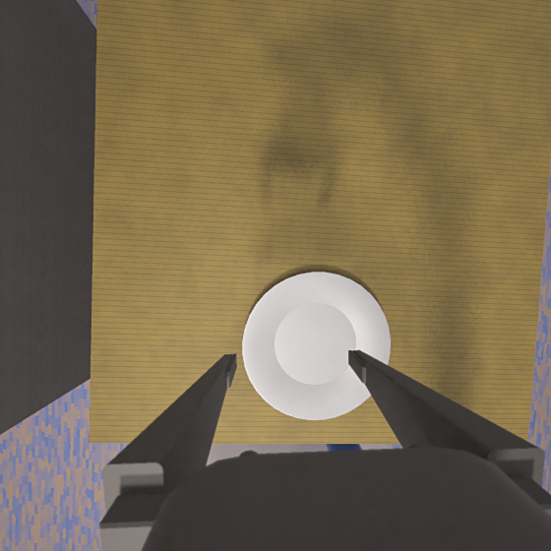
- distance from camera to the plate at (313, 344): 32.9 cm.
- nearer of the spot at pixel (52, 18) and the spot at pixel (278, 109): The spot at pixel (278, 109).
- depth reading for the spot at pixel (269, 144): 32.0 cm.
